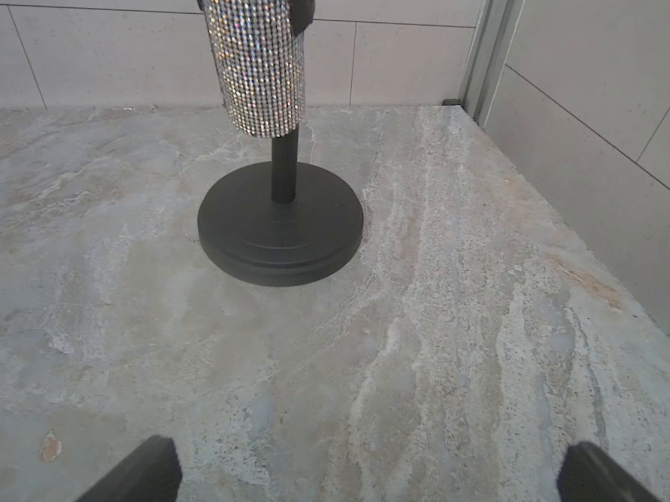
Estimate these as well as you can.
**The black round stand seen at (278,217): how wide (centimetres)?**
To fit around the black round stand seen at (278,217), the fingers should spread 11.1 cm.

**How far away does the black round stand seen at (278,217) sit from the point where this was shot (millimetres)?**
From the lens, the black round stand seen at (278,217) is about 277 mm away.

